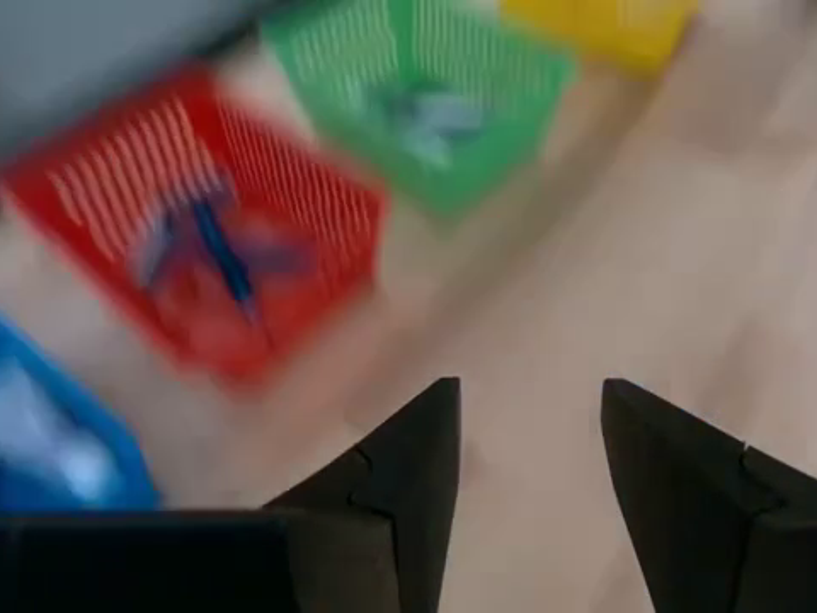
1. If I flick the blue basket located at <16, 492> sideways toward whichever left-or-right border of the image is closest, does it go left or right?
left
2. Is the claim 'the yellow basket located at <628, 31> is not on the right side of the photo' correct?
no
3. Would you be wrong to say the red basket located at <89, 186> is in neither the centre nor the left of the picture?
yes
